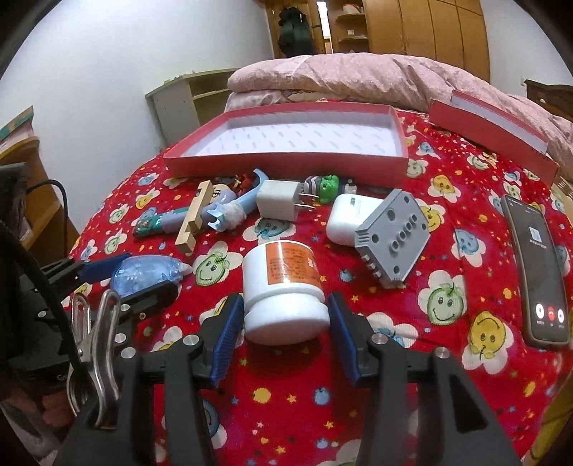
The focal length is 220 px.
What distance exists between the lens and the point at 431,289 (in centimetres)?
11.3

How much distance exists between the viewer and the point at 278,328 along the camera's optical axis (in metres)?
0.088

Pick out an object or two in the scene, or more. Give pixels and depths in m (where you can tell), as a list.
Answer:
- red box lid [491, 133]
- white earbud case [349, 217]: 0.139 m
- grey block [394, 233]: 0.123 m
- dispenser [143, 274]: 0.146 m
- white charger [281, 199]: 0.158 m
- orange label [289, 264]: 0.101 m

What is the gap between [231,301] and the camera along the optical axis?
0.102 metres

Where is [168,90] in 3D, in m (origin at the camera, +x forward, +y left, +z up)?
(1.017, 0.759, 0.964)

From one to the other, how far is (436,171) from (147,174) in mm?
403

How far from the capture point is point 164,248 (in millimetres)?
177

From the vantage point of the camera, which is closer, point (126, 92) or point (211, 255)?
point (211, 255)

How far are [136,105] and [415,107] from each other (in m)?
1.558

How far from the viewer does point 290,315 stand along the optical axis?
0.277 feet

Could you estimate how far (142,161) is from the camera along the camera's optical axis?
1.196m

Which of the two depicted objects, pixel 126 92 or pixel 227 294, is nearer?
pixel 227 294

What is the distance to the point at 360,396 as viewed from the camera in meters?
0.084

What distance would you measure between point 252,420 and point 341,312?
0.072 meters

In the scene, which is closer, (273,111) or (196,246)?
(196,246)

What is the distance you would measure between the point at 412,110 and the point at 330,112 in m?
0.490

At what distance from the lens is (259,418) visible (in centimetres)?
8.3

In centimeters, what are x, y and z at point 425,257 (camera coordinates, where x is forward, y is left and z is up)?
(12.9, -9.4, -1.1)
